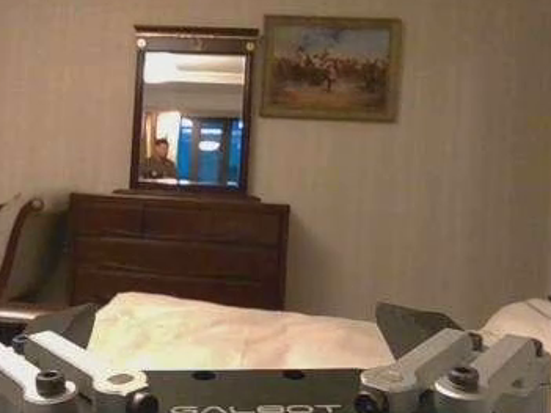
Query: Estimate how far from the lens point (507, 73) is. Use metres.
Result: 3.631 metres.
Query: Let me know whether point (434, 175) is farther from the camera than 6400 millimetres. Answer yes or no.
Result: No.
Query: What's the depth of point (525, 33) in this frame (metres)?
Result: 3.627 metres.
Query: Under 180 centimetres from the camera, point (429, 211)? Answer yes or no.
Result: No.
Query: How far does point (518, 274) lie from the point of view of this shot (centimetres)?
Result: 366.8 centimetres.
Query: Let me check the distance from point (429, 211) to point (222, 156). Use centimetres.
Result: 121.7 centimetres.
